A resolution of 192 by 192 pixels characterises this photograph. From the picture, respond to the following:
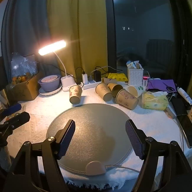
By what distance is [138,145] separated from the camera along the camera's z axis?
70mm

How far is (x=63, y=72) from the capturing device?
0.600m

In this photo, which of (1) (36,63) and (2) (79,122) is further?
(1) (36,63)

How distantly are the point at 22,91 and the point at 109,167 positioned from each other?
2.036ft

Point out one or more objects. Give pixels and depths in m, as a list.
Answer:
- round grey mat (89,118): 0.349 m
- white textured tablecloth (39,109): 0.416 m
- white desk lamp (66,82): 0.595 m

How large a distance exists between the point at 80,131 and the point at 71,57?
1.492 ft

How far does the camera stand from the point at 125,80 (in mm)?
580

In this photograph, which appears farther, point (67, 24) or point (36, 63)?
point (36, 63)

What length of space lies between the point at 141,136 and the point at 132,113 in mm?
298

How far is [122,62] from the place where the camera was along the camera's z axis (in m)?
0.660

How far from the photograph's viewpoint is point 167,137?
213 millimetres

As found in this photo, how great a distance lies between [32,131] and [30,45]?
61.8 centimetres

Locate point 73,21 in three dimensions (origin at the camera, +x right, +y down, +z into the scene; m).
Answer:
(-0.148, -0.469, 0.422)

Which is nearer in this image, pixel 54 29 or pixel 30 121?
pixel 30 121

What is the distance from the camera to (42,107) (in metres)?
0.434

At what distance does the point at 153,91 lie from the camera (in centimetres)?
44.7

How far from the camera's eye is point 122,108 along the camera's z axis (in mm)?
383

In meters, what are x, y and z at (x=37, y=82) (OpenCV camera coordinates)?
(-0.418, -0.097, 0.548)
